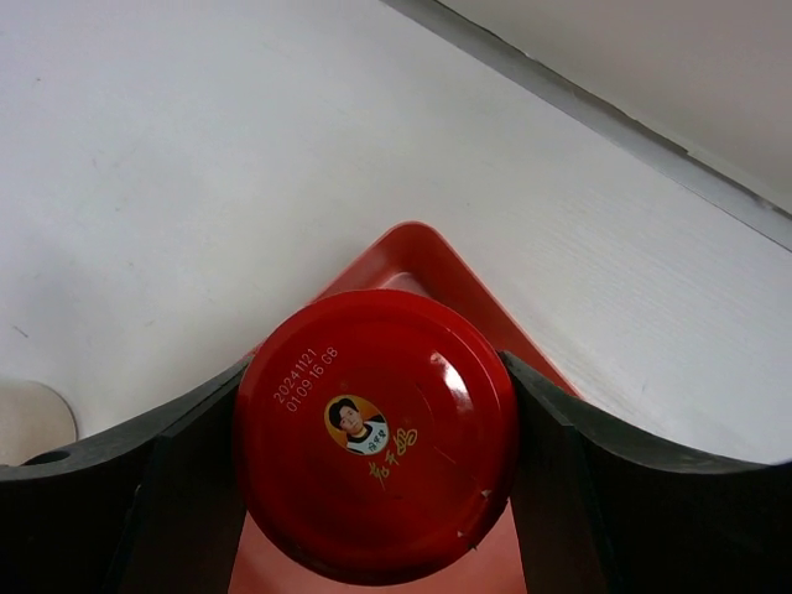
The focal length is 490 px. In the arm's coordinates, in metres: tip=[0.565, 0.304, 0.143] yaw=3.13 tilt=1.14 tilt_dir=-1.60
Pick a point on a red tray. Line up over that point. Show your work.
Red tray: at (411, 259)
Going straight down, the gripper lands at: (381, 363)
Error right in the image ~ 0.013 m
Error up in the image ~ 0.058 m
Image right, in the arm's axes = (cos(yaw), sin(yaw)) = (cos(3.13), sin(3.13)) = (-1.000, 0.012)
Image up, in the arm's axes = (-sin(yaw), cos(yaw)) = (-0.012, -1.000)
Move = error right * image right + error up * image up = 0.013 * (-1.000, 0.012) + 0.058 * (-0.012, -1.000) = (-0.014, -0.058) m
Target = tip + move = (0.565, 0.304) + (-0.014, -0.058) = (0.551, 0.246) m
Length of the move = sqrt((-0.014)**2 + (-0.058)**2) = 0.060 m
Lined up before moving (within 0.02 m)? 0.060 >= 0.02, so no
